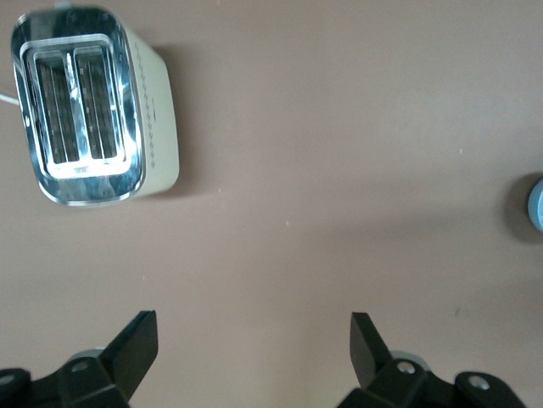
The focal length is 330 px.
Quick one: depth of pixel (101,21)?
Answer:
approximately 15.7 inches
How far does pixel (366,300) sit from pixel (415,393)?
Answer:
approximately 22.1 inches
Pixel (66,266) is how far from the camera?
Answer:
approximately 24.6 inches
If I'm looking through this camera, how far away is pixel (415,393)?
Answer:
approximately 3.7 inches
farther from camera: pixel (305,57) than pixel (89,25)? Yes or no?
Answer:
yes
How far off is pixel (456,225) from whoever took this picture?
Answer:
approximately 23.7 inches
